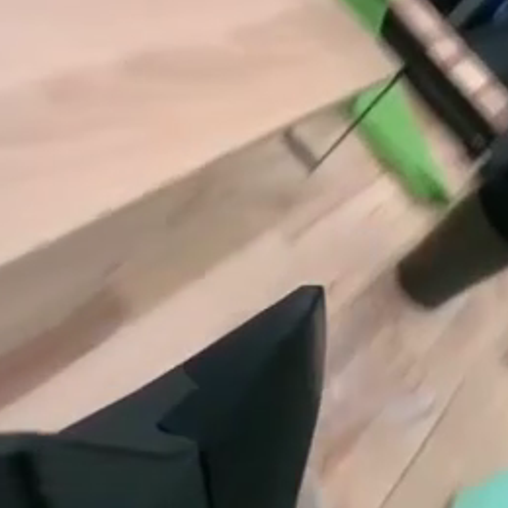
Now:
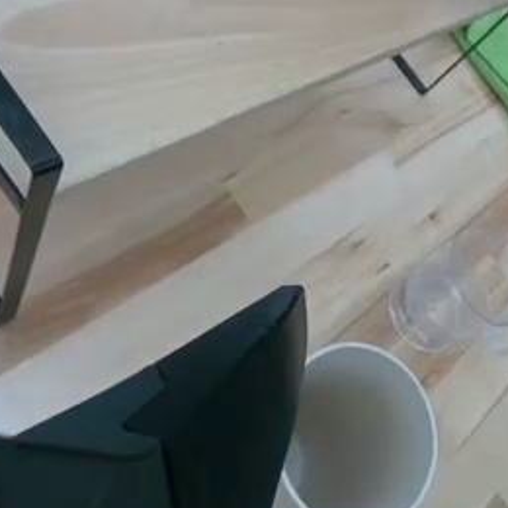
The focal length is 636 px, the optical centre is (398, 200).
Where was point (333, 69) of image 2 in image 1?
[205, 161]
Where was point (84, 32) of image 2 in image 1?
out of view
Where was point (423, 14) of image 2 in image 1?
[296, 94]
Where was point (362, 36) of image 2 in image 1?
[234, 120]
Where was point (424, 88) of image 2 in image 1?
[316, 162]
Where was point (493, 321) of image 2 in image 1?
[395, 390]
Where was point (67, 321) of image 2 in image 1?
out of view
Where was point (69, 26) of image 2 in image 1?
out of view
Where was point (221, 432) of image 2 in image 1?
on the gripper
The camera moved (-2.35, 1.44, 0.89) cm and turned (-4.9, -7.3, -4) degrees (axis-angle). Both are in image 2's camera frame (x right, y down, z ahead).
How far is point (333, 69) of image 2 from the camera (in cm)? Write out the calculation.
In image 1: (205, 161)
Lens distortion: small
Without the rotation = (205, 161) rotated by (4.9, 7.3, 4) degrees = (294, 98)
Parallax in x = 294 - 333 = -39 px
Pixels from centre = 294 - 398 = -104 px
Depth = (focal length · move right - pixels from centre · move ahead) / parallax = (636 · (-2.35) - (-104) · 0.89) / (-39) = (-1494.6 - (-92.56)) / (-39) = -1402.04 / (-39) = 35.9 cm
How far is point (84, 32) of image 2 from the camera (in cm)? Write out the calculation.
In image 1: out of view, so can't triangulate
Depth ≈ 27.8 cm
